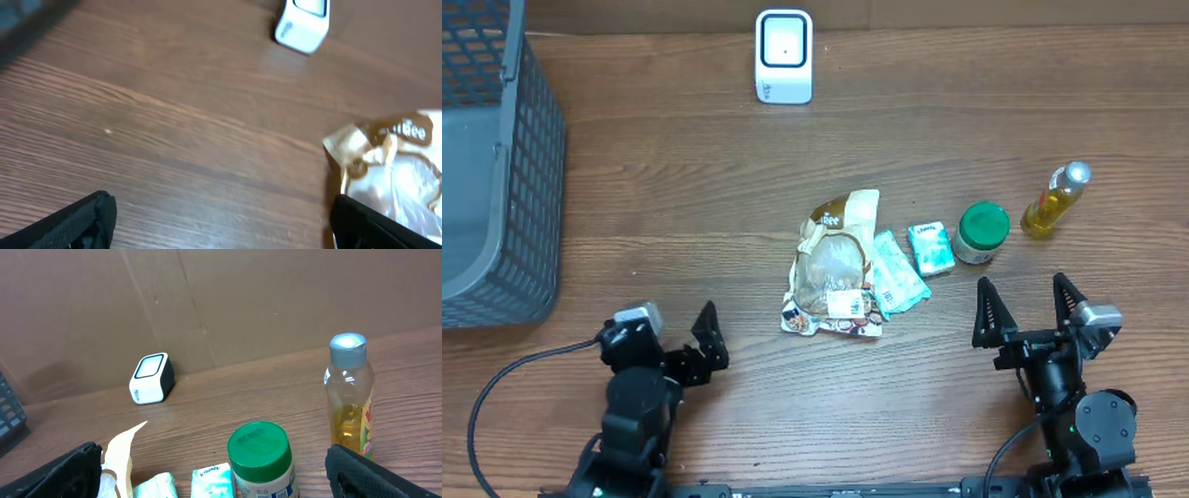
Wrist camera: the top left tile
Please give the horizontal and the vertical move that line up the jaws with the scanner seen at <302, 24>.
Right: 5.7 inches, up: 2.3 inches.
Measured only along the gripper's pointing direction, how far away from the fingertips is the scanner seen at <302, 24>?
About 14.7 inches.
